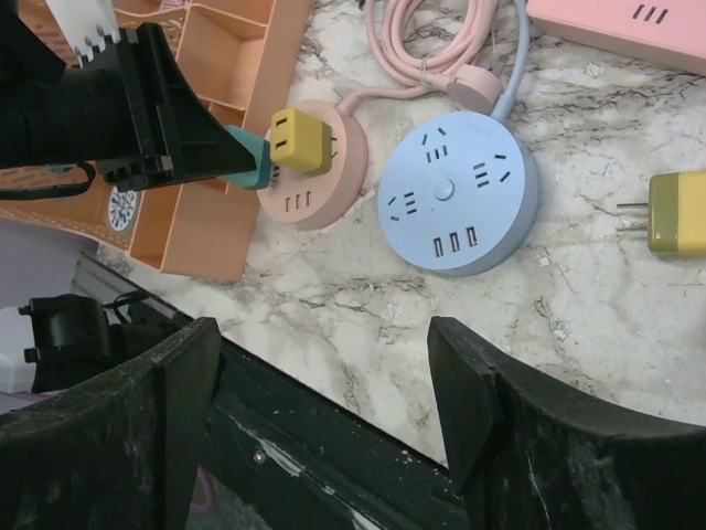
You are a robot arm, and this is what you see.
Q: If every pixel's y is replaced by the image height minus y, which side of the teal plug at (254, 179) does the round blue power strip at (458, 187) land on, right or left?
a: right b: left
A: a
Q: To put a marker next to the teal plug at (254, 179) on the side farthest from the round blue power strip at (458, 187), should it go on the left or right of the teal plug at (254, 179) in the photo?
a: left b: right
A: a
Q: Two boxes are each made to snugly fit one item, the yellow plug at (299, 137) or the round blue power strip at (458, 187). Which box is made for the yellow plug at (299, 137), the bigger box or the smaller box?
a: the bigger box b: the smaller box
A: b
